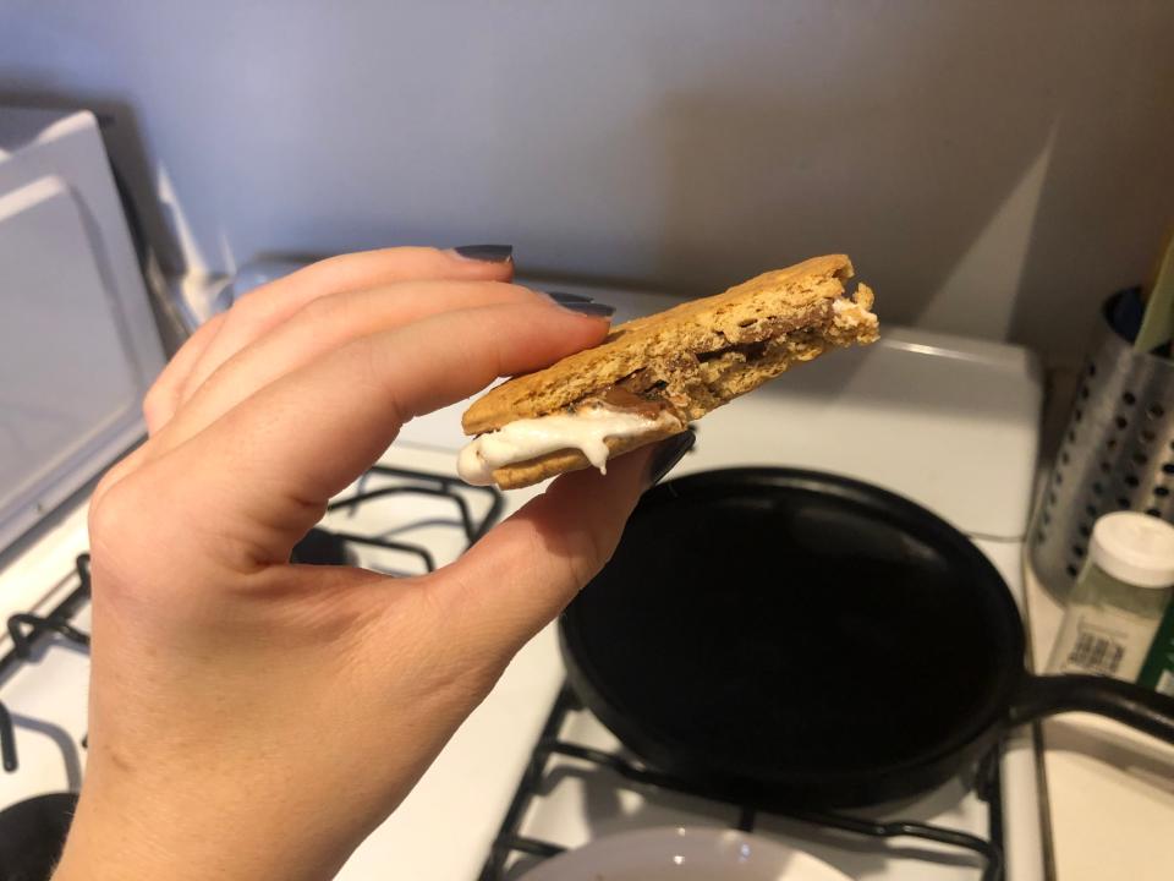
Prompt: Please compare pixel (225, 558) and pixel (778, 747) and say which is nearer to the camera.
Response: pixel (225, 558)

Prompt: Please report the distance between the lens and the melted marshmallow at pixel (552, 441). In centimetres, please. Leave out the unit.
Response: 19.5

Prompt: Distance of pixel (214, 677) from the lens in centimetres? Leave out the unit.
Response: 18.8

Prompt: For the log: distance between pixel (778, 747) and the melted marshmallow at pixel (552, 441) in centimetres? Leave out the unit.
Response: 9.7

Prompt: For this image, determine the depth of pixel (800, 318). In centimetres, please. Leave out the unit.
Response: 19.6

